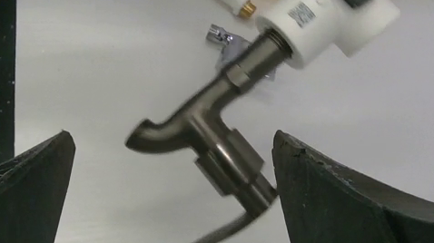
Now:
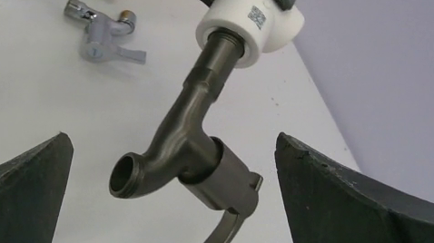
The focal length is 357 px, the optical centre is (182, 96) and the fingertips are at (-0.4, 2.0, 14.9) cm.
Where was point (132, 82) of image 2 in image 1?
[266, 98]
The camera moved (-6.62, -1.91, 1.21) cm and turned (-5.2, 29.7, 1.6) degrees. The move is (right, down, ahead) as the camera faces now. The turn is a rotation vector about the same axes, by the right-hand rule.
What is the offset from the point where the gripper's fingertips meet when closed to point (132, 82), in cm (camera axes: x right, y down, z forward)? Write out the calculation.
Same point in image 1: (266, 98)
Lens distortion: small
With the camera's turn undone = (266, 98) rotated by (5.2, -29.7, -1.6) degrees = (76, 65)
Shift in x = 76 − 132 = -56 px
Pixels from centre = 76 − 182 = -106 px
Depth = (focal length × move right − pixels from centre × move ahead) ÷ shift = (357 × (-6.62) − (-106) × 1.21) ÷ (-56) = (-2363.34 − (-128.26)) ÷ (-56) = -2235.08 ÷ (-56) = 39.9 cm
Right of the camera = (x − centre x) × depth ÷ focal length = (132 − 182) × 39.9 ÷ 357 = -5.6 cm
Down from the camera = (y − centre y) × depth ÷ focal length = (82 − 96) × 39.9 ÷ 357 = -1.6 cm
Offset = (right, down, depth) − fingertips = (-5.6, -1.6, 39.9) − (-0.4, 2.0, 14.9) = (-5.2, -3.6, 25.0) cm
Between the fingers? no
